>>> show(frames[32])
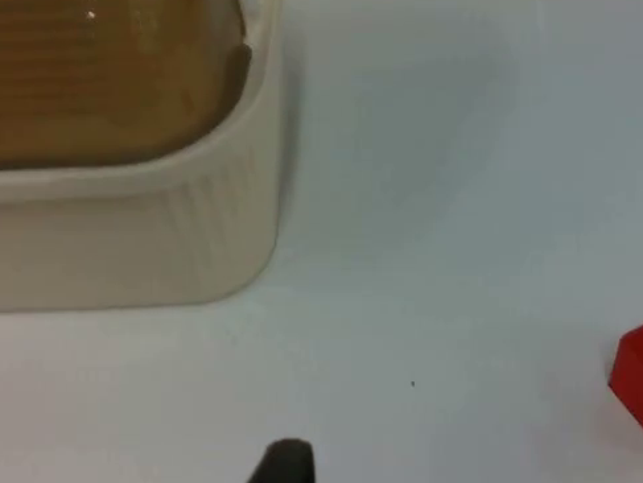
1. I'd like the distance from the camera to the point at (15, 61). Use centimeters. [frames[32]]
38.4 centimeters
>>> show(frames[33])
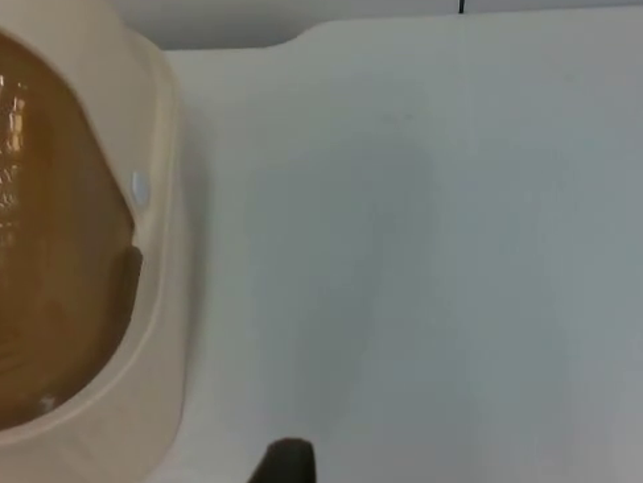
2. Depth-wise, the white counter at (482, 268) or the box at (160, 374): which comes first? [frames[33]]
the box
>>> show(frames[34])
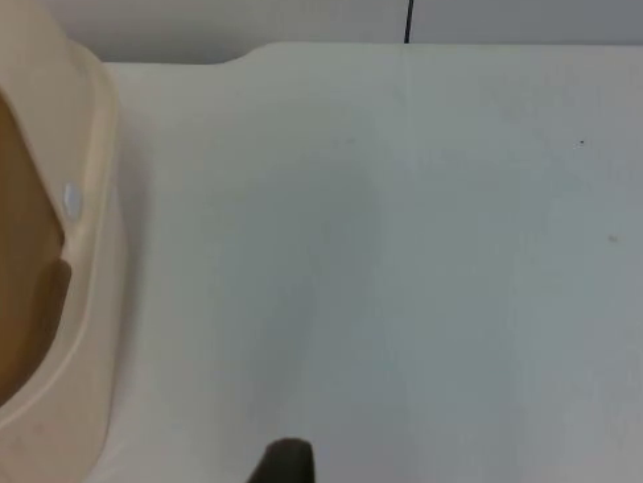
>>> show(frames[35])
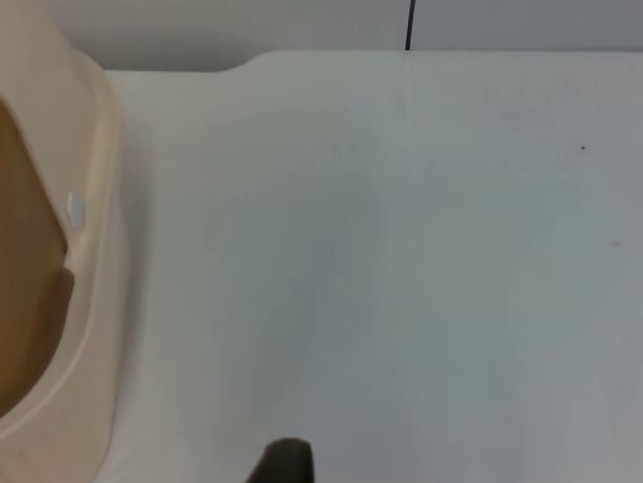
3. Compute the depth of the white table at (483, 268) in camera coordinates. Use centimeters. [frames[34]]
54.5 centimeters
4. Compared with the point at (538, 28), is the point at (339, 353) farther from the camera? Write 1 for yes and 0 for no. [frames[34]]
0
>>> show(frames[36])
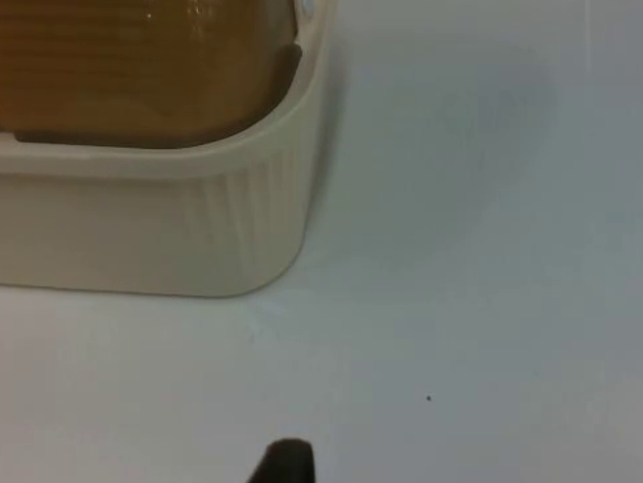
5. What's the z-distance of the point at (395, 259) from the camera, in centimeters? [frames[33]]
53.6 centimeters
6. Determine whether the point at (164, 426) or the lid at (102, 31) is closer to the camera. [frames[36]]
the lid at (102, 31)
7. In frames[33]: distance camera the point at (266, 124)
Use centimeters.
61.8 centimeters
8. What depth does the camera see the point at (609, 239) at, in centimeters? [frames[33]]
53.3 centimeters
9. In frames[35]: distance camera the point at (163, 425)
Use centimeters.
47.6 centimeters
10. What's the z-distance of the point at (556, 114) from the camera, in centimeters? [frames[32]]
58.8 centimeters
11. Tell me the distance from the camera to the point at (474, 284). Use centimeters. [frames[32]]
49.5 centimeters
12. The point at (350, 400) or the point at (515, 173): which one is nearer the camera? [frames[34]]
the point at (350, 400)
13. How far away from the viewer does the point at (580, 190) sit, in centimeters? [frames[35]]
59.4 centimeters
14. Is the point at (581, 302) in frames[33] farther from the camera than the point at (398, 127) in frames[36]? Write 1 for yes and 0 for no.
0
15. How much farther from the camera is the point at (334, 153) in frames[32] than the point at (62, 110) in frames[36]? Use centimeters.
19.4 centimeters
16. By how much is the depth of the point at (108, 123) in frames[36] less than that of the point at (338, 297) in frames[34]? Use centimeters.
13.5 centimeters
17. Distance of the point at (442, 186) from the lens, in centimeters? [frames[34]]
59.1 centimeters
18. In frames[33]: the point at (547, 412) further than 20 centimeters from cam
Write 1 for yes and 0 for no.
1
